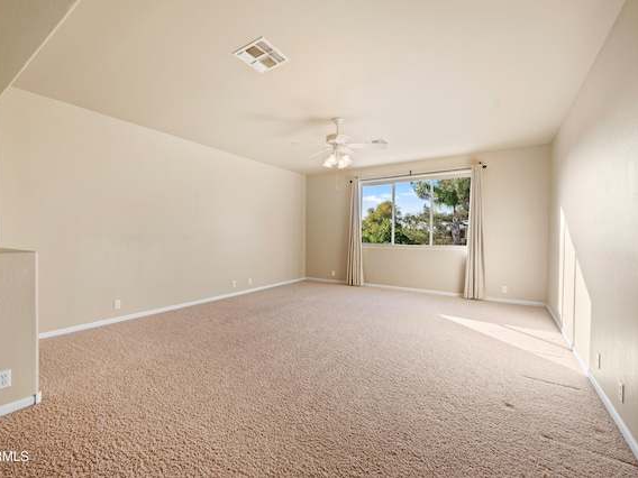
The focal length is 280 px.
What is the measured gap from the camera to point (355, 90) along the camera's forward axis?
2.98m

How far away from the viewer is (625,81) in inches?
76.3

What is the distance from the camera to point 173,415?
1.82m

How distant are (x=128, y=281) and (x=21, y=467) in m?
2.79

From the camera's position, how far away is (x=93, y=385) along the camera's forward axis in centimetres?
216

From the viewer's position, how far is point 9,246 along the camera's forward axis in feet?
9.26

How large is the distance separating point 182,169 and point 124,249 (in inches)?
60.2

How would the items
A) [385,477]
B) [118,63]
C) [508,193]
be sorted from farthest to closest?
[508,193], [118,63], [385,477]

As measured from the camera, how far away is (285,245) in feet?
22.4

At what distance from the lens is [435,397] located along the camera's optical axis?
2.12 m

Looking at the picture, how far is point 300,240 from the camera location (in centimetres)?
731

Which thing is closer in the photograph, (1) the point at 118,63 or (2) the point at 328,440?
(2) the point at 328,440

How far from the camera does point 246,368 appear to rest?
2.50 meters

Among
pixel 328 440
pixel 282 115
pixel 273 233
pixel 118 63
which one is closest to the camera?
pixel 328 440

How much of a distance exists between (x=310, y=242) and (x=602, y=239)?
18.6 ft

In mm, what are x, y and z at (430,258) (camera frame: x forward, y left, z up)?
(5911, -2284, -404)

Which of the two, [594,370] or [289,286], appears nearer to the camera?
[594,370]

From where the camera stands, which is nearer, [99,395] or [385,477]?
[385,477]

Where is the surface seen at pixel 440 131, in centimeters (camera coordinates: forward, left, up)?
(428, -180, 160)

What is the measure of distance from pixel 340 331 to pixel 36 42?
3636mm

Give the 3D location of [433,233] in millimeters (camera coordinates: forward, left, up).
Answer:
(5968, -2352, 105)

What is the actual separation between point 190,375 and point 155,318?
1999 mm

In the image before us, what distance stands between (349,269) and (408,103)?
13.3ft
